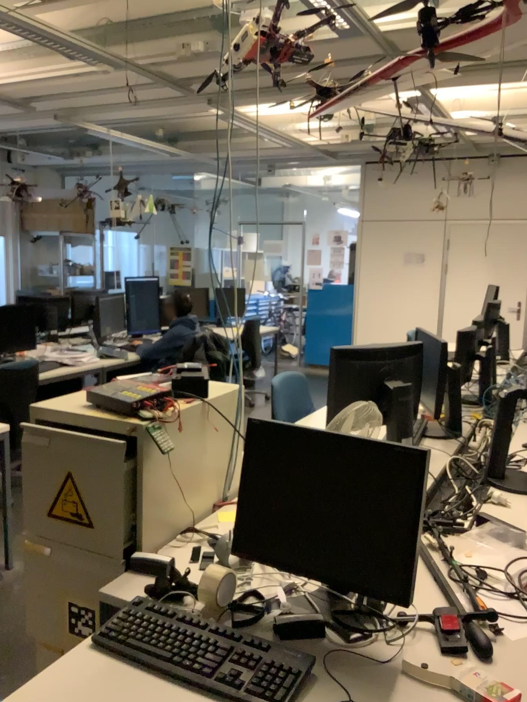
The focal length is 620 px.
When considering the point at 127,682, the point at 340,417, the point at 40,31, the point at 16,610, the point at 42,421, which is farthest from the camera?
the point at 40,31

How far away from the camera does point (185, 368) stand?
2.05 m

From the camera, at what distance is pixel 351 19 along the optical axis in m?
1.37

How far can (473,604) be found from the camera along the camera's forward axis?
155cm

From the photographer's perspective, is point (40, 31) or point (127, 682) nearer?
point (127, 682)

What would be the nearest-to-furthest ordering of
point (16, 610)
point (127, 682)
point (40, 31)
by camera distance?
1. point (127, 682)
2. point (16, 610)
3. point (40, 31)

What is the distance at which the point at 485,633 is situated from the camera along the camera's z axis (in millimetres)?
1405

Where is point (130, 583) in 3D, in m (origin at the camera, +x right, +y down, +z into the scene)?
(-0.34, 0.59, 1.58)

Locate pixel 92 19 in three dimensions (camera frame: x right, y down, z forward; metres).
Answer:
(-1.12, -2.18, 4.06)

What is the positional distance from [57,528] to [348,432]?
89cm

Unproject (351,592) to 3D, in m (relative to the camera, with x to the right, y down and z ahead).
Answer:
(0.21, 0.57, 1.48)

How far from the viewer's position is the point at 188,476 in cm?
197

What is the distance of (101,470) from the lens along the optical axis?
173cm

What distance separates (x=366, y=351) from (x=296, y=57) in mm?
1187

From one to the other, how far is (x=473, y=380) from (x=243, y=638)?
2922 mm

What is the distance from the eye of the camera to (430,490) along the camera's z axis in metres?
2.40

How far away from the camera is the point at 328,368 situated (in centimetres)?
255

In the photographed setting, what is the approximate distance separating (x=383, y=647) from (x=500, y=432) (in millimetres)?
1382

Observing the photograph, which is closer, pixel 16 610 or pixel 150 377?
pixel 150 377

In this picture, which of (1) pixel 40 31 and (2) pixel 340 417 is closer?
(2) pixel 340 417

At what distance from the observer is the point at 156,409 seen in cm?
182

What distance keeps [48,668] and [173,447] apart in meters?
0.71

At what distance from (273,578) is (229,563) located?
145mm
